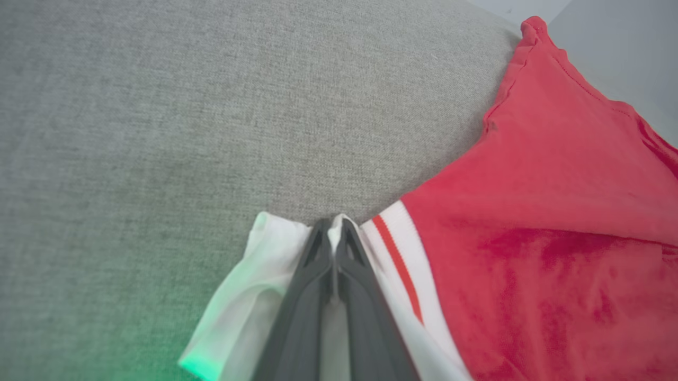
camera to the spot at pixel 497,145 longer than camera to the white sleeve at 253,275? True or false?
True.
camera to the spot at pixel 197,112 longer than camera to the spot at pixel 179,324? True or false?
True.
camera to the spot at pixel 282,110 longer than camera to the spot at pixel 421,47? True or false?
False.
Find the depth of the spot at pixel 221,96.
~10.7 cm.
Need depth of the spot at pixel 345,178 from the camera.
~10.7 cm.
